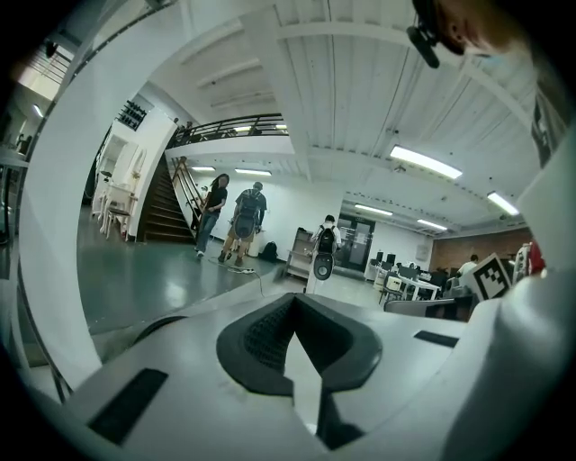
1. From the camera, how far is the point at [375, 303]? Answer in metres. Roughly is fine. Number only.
2.7
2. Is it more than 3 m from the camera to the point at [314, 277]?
no
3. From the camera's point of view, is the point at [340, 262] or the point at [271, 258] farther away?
point at [340, 262]
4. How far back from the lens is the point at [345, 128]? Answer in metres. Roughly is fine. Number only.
1.8
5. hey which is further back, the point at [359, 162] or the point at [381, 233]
point at [381, 233]
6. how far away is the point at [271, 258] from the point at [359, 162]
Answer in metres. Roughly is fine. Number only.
3.0
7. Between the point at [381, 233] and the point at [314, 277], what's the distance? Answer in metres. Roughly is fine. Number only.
4.7
